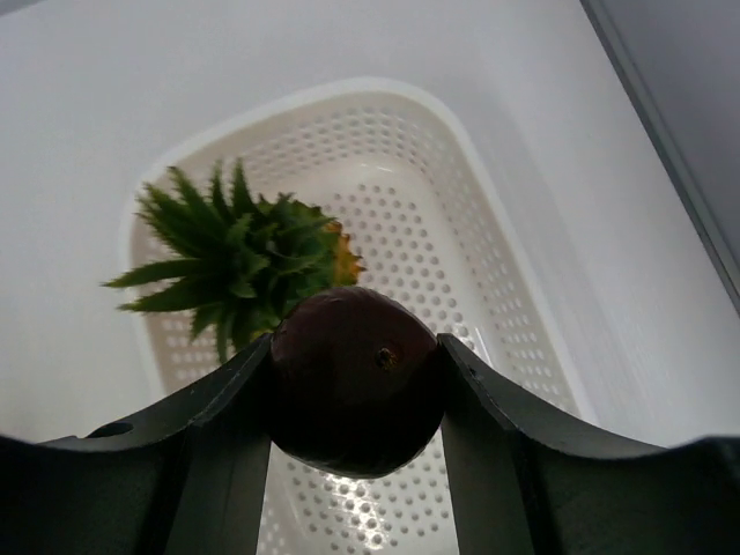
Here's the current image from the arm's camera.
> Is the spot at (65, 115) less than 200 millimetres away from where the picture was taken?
No.
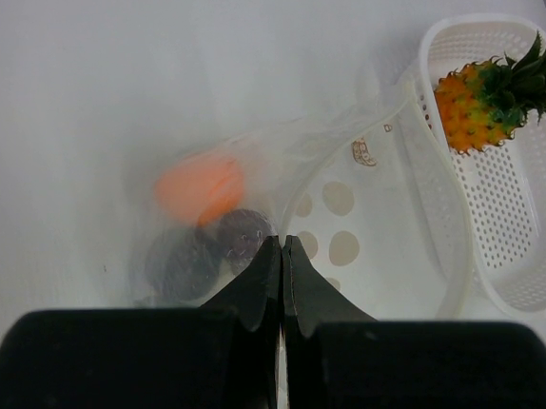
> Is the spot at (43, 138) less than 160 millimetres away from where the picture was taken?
No.
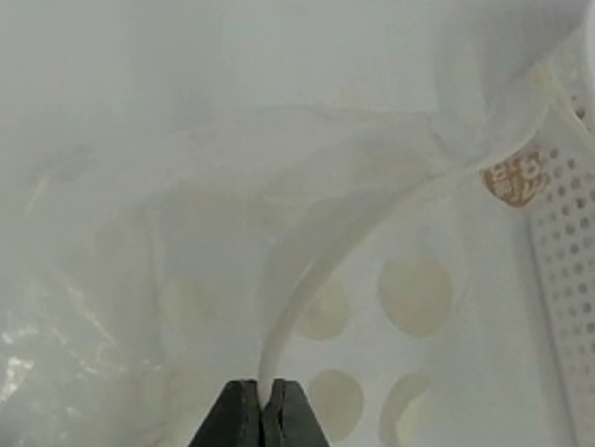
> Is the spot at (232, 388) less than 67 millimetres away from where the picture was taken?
No.
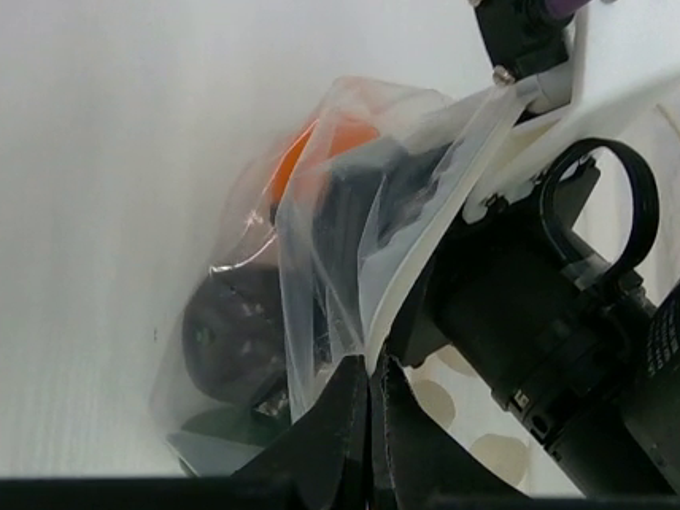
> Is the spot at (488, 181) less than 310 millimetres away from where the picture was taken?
Yes.
